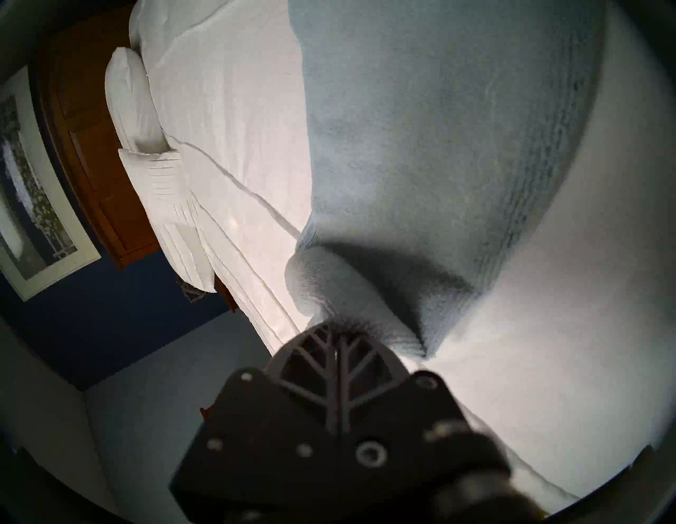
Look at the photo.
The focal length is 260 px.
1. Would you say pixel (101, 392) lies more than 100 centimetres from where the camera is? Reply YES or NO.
YES
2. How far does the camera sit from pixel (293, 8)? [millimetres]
125 millimetres
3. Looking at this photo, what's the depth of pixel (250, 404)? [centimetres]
6.3 centimetres
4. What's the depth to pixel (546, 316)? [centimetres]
8.7 centimetres
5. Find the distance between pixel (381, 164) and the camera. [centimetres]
12.2 centimetres
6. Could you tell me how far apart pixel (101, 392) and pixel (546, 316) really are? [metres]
3.284 metres
